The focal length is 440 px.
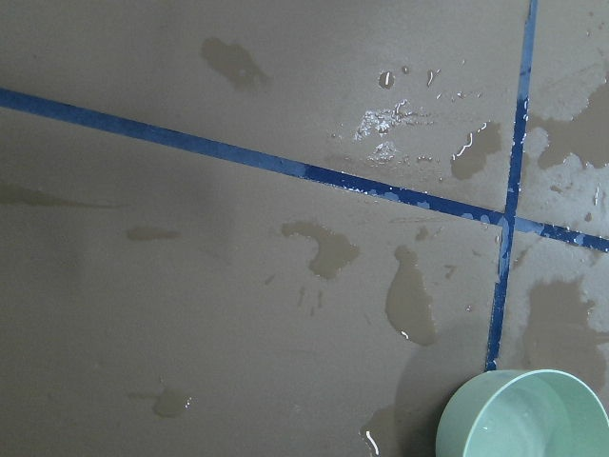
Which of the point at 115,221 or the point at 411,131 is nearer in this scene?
the point at 115,221

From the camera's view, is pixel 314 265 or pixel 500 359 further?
pixel 500 359

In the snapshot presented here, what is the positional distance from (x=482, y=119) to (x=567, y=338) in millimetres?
179

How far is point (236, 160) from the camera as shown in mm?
269

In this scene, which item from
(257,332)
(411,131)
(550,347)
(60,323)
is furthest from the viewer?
(550,347)

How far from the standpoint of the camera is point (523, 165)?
0.334 meters

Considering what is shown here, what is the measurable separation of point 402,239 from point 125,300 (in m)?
0.179

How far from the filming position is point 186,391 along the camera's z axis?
10.06 inches

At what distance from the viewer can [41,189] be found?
0.780 ft

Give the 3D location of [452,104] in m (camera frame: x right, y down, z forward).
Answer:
(0.106, -0.091, 0.318)

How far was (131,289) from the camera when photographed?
24.9cm

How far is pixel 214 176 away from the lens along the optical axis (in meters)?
0.265

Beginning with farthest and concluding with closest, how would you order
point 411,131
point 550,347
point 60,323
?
point 550,347, point 411,131, point 60,323

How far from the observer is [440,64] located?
316 mm

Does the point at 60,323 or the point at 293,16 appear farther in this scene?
the point at 293,16

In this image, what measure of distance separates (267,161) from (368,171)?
0.226 ft

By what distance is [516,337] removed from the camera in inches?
12.77

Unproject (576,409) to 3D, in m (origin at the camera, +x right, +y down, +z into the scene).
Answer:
(0.185, 0.122, 0.300)

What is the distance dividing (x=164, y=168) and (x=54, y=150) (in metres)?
0.057

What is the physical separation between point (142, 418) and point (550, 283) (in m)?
0.299

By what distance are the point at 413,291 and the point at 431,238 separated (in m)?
0.039

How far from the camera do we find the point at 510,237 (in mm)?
327

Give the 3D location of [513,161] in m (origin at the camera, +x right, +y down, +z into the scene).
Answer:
(0.156, -0.052, 0.331)
